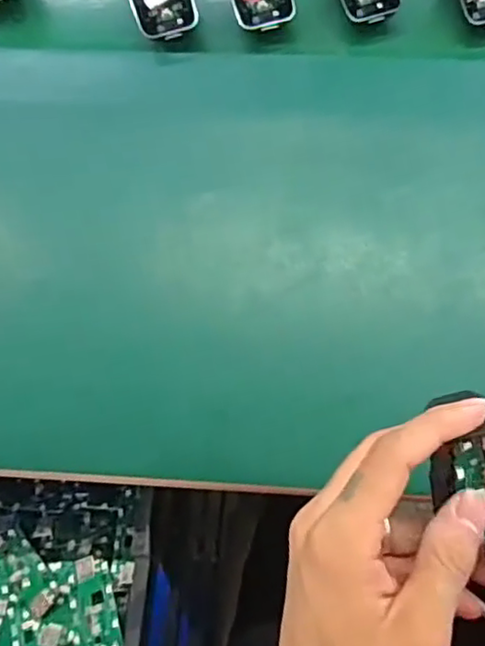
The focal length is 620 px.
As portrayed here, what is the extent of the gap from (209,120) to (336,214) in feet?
0.393

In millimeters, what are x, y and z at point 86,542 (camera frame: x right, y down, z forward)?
(-107, 153, 476)

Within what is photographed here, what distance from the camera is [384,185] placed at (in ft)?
1.293

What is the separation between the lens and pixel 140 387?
0.390 m

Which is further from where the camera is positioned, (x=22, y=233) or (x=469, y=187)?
(x=22, y=233)

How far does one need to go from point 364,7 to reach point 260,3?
77 mm

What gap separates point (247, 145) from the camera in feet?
1.395

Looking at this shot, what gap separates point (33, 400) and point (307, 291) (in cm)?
17.7

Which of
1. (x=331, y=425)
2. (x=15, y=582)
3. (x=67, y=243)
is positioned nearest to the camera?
(x=331, y=425)

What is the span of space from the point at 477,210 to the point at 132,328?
0.232 meters

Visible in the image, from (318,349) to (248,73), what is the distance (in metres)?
0.218

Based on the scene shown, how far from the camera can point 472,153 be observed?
0.391 m

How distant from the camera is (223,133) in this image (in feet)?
1.417

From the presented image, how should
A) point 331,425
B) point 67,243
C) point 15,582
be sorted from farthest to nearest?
point 15,582, point 67,243, point 331,425

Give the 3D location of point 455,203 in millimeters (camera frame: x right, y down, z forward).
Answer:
(139, -79, 383)

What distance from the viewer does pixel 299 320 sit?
1.255ft

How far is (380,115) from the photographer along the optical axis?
16.24 inches

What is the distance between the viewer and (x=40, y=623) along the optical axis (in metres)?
0.458

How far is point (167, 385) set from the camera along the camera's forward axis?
38.5cm

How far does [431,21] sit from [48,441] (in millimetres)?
394

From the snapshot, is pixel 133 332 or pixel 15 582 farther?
pixel 15 582

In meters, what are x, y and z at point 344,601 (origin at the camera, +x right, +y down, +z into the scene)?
(0.038, 0.099, 0.227)

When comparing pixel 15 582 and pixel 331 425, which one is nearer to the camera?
pixel 331 425
